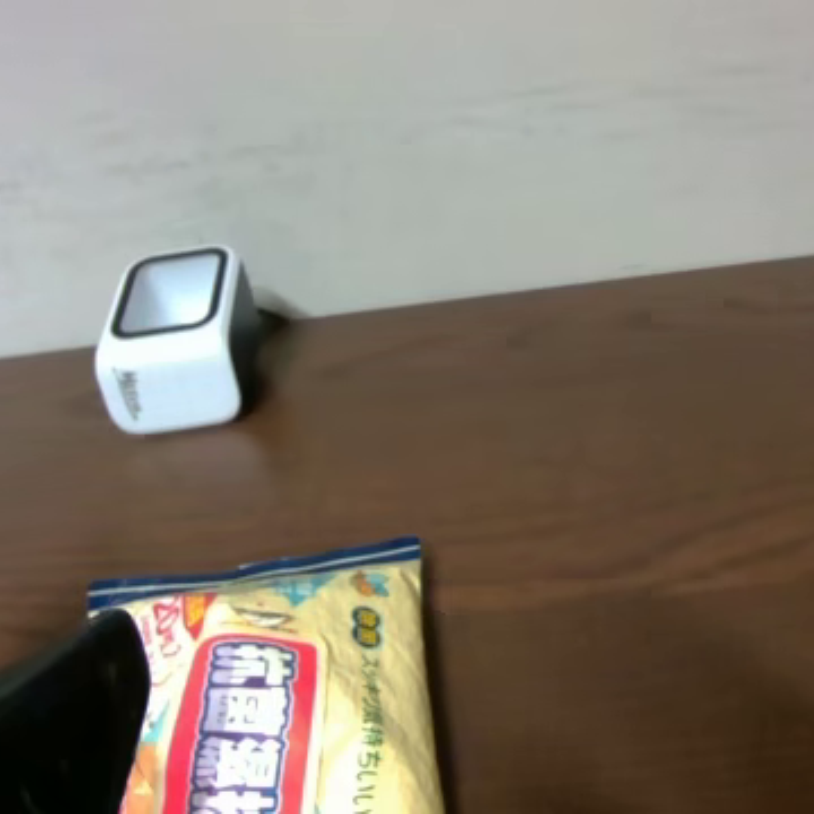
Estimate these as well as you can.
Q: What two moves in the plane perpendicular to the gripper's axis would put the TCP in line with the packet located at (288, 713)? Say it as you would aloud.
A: left: seven centimetres and down: twelve centimetres
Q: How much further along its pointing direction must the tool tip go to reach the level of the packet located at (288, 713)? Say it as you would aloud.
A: ten centimetres
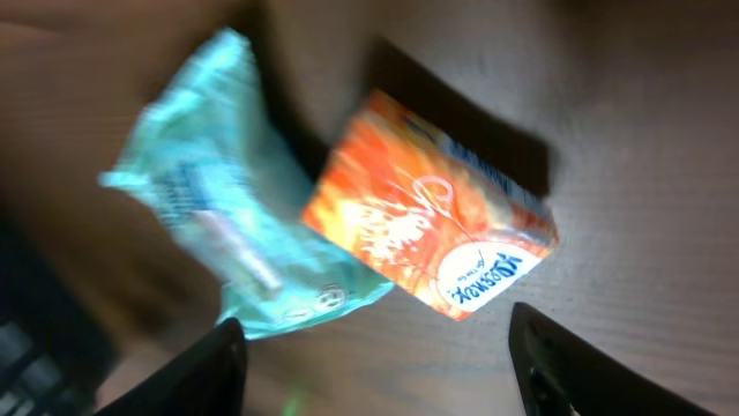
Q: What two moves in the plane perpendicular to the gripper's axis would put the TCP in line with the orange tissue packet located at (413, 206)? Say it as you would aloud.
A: right: one centimetre and up: two centimetres
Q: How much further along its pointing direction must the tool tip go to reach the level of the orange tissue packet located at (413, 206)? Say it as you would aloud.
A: four centimetres
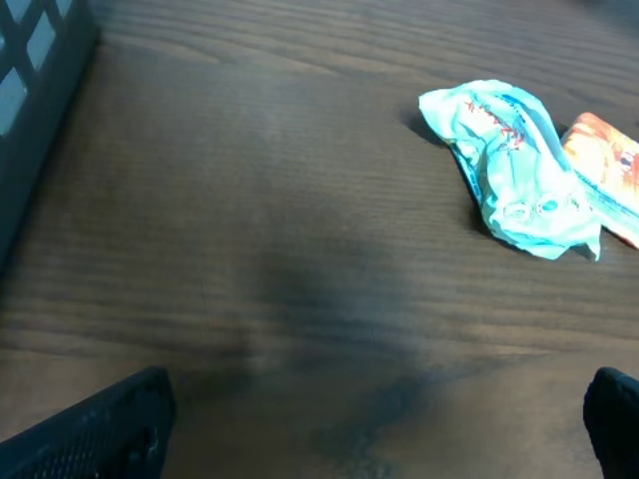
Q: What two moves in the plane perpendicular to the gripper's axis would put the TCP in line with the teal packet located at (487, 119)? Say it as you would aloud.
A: right: six centimetres and up: three centimetres
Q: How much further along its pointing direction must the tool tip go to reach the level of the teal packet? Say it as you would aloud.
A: sixteen centimetres
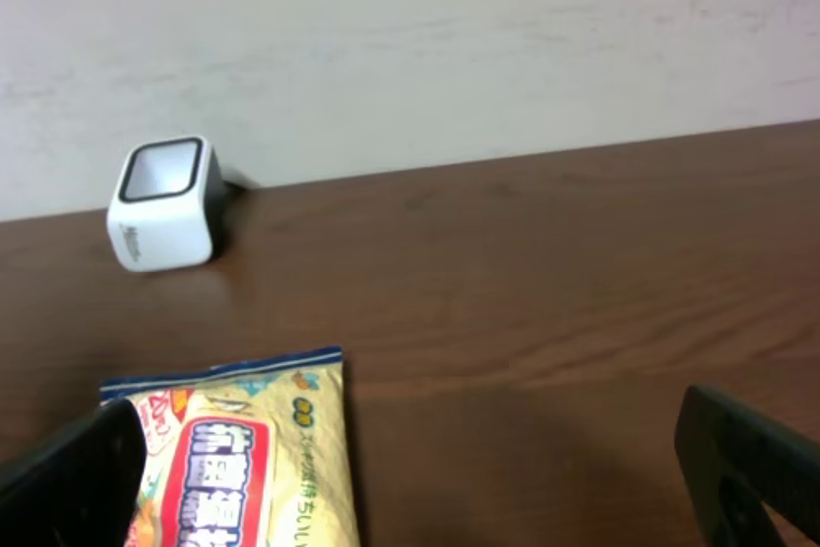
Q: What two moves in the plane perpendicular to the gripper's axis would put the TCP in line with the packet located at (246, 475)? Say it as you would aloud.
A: left: seven centimetres and down: twelve centimetres
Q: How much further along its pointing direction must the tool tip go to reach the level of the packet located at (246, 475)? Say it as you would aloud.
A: ten centimetres
